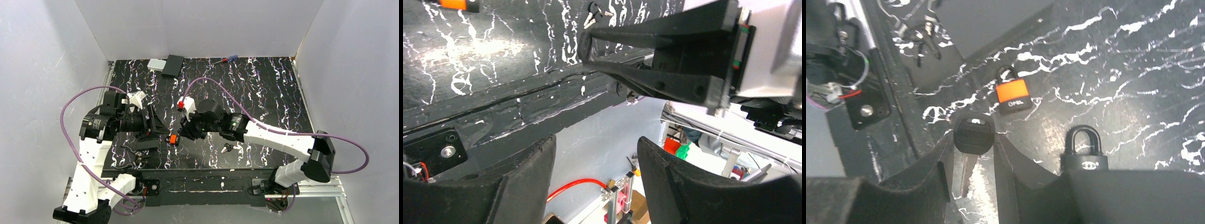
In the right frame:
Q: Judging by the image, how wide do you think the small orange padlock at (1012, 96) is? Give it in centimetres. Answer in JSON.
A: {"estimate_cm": 4.3}
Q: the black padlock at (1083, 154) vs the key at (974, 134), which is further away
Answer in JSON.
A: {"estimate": "black padlock"}
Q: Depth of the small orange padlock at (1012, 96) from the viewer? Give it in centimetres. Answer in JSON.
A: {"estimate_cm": 33.0}
